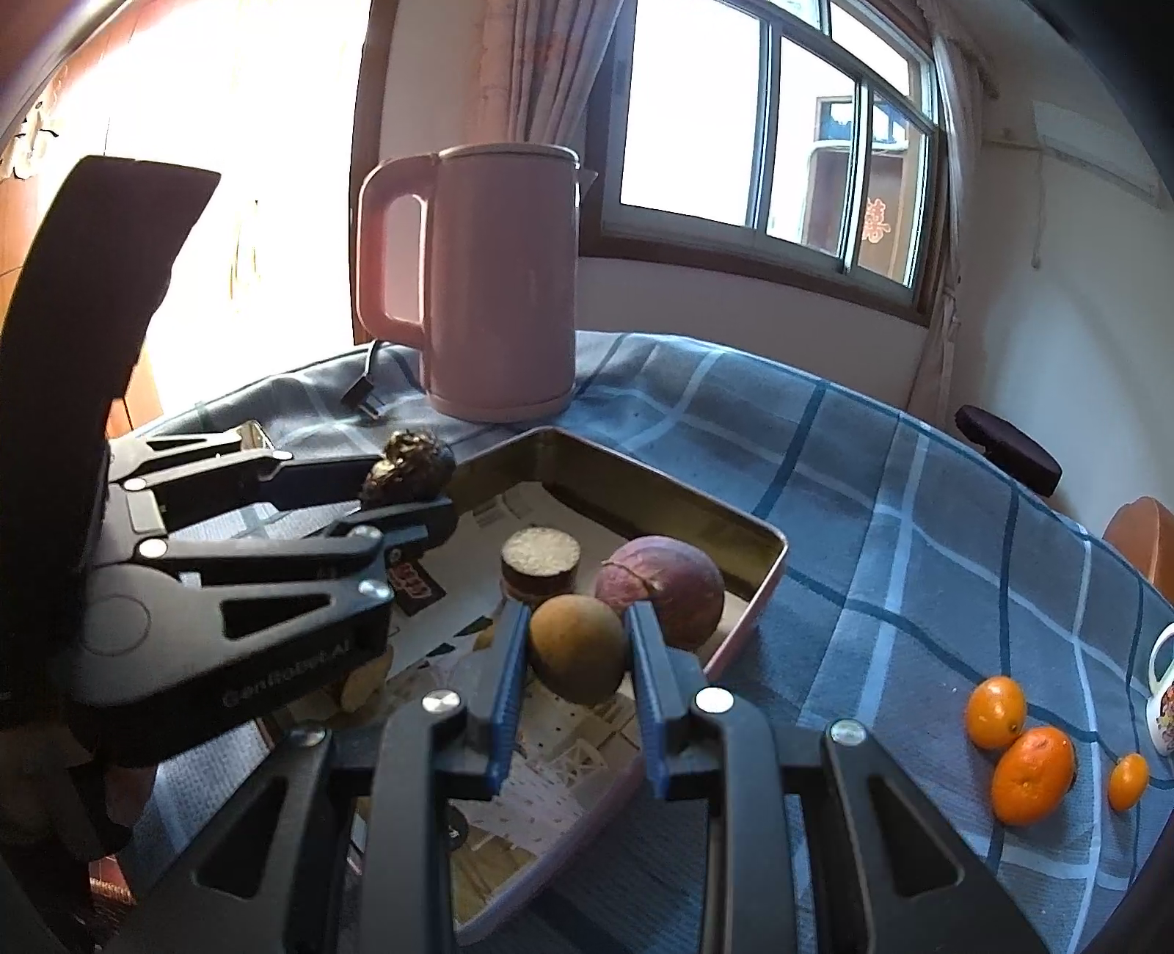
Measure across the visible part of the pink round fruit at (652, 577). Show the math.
Real span ≈ 4.8 cm
Opposite edges: (613, 554), (720, 618)
Span in pixels = √((720 − 613)² + (618 − 554)²) = 125 px
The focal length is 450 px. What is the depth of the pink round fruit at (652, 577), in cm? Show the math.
Depth = focal length × real span ÷ span in pixels = 450 × 4.8 ÷ 125 = 17.3 cm
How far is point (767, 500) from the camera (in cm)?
29.2
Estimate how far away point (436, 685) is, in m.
0.161
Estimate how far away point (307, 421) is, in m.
0.331
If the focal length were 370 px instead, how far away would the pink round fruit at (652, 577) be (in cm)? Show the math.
Depth = focal length × real span ÷ span in pixels = 370 × 4.8 ÷ 125 = 14.2 cm
